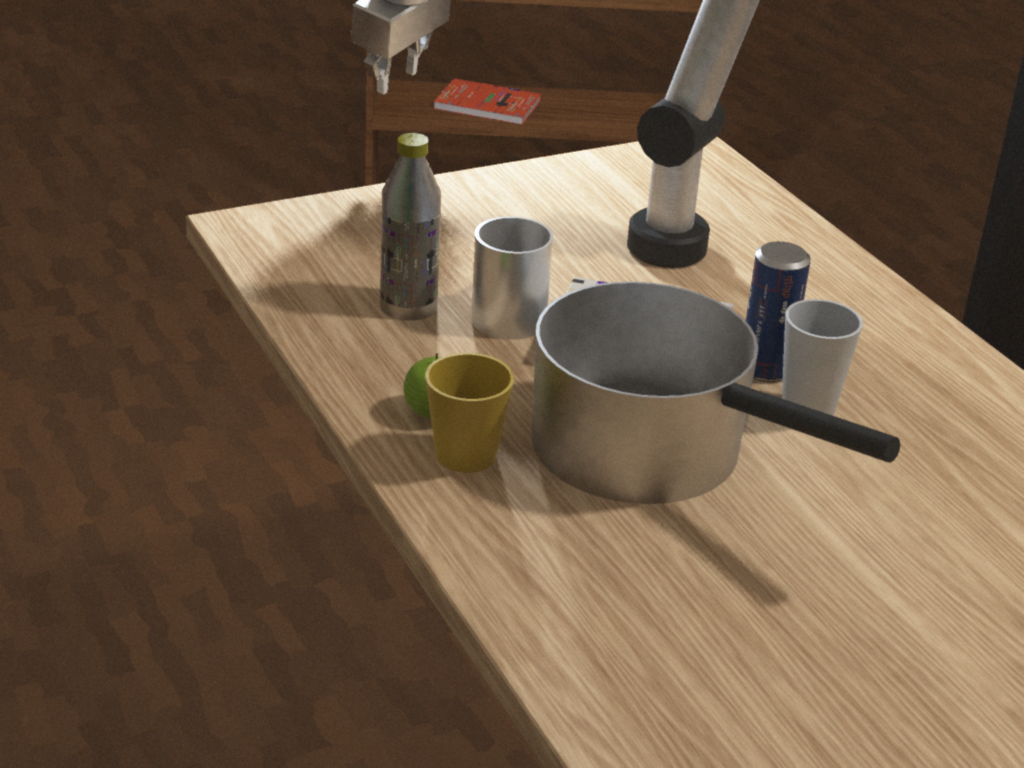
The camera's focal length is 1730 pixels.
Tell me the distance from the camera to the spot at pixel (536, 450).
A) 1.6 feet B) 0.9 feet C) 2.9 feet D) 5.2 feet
D
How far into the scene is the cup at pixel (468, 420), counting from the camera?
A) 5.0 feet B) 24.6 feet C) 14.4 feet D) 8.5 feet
A
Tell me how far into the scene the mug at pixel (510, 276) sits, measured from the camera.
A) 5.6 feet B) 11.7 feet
A
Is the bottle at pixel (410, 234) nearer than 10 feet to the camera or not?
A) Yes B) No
A
